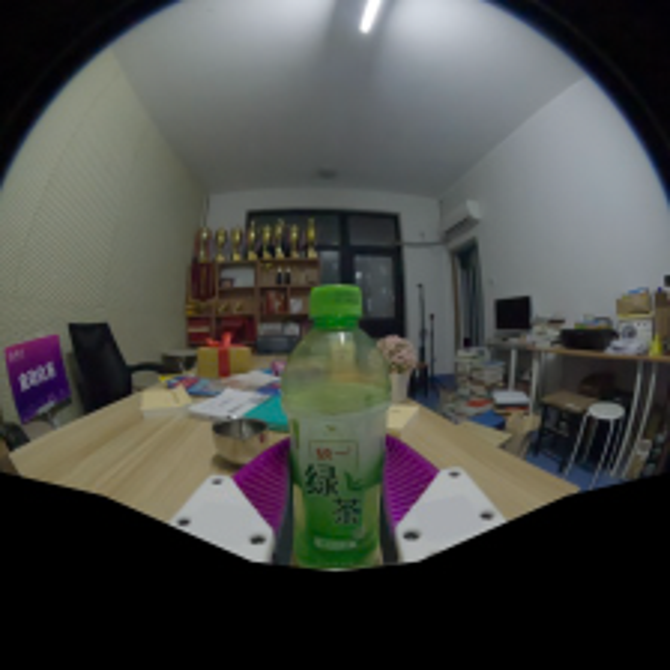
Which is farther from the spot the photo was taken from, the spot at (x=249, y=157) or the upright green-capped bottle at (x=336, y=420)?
Between the spot at (x=249, y=157) and the upright green-capped bottle at (x=336, y=420), the one lying at greater depth is the spot at (x=249, y=157).

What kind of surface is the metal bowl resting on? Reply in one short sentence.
It is resting on a light wooden table.

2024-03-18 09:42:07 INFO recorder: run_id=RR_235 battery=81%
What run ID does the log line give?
The run ID is RR_235.

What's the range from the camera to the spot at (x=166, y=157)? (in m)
Measured from the camera, the spot at (x=166, y=157) is 1.75 meters away.

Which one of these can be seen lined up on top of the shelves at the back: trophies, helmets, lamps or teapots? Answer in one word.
Trophies

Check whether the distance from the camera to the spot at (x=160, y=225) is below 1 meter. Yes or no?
No.

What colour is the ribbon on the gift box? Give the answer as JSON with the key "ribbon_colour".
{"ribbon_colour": "red"}

